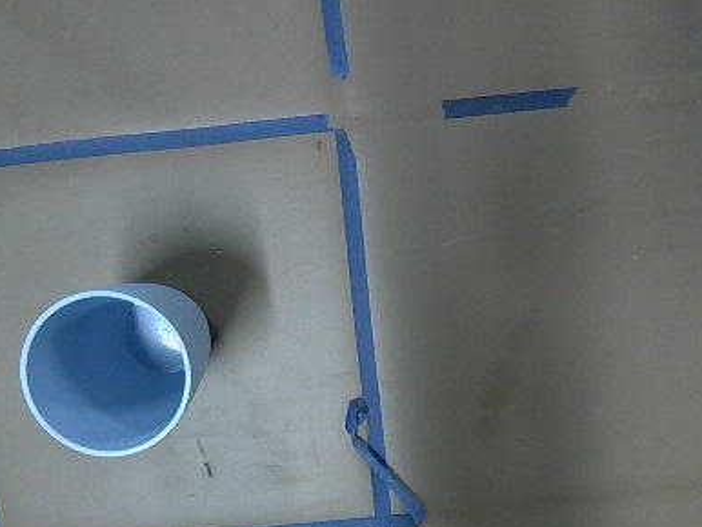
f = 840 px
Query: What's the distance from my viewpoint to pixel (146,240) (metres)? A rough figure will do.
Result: 0.49
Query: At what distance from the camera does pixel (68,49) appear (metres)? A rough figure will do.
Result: 0.48
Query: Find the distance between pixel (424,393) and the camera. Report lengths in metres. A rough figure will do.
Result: 0.49
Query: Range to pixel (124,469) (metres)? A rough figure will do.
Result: 0.50
